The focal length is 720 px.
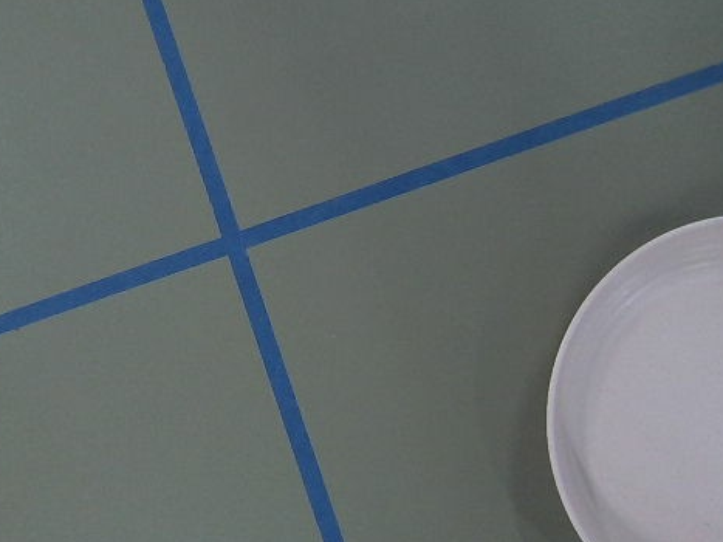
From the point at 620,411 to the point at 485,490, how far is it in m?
0.079

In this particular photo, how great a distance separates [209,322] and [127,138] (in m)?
0.110

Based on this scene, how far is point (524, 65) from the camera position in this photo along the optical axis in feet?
1.263

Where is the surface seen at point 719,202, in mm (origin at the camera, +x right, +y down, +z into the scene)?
(184, -35, 375)

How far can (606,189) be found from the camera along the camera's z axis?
37.8 centimetres

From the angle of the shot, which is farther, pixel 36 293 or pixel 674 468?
pixel 36 293

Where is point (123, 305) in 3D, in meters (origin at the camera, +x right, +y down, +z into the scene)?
(-0.127, 0.019, 0.380)

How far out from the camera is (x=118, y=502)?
1.215 ft

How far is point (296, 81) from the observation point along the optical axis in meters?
0.388

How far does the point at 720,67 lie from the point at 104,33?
1.080 ft

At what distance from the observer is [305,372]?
1.227 ft

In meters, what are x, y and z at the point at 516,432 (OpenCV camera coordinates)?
(0.079, 0.083, 0.368)

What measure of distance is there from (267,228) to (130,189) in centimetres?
7.7

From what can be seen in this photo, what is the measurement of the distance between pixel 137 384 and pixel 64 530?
0.085m

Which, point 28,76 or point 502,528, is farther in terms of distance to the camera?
point 28,76

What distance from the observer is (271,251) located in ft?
1.248

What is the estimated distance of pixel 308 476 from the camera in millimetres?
369

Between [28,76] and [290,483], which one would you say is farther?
[28,76]

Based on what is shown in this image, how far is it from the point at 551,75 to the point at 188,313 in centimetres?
23.0

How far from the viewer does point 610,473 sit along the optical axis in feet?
1.178

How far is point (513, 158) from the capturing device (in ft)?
1.249
